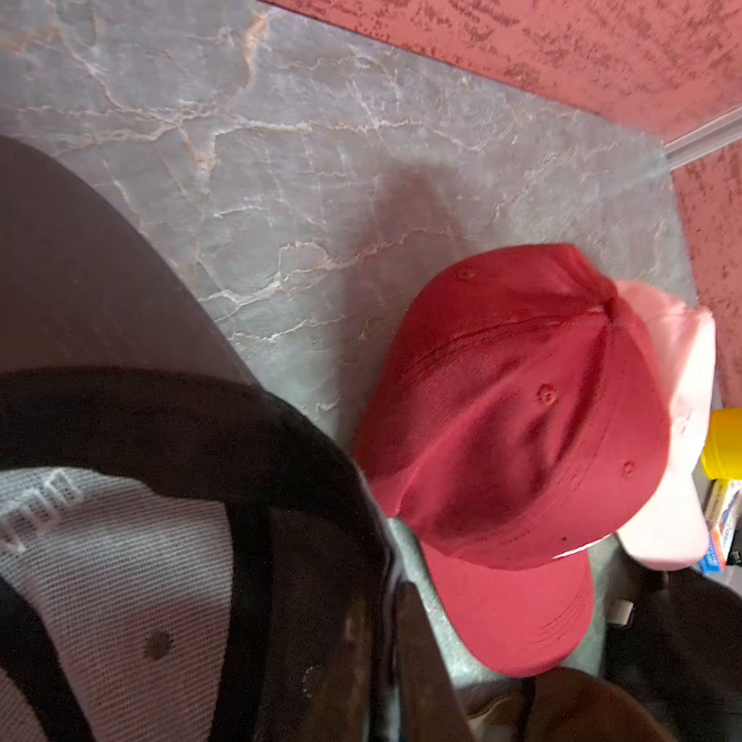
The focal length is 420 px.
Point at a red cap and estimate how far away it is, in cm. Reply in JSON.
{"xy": [514, 431], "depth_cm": 17.3}
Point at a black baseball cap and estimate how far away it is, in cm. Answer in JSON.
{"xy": [94, 547], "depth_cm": 13.9}
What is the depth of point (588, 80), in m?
0.412
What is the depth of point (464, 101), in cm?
33.1
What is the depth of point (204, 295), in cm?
18.6
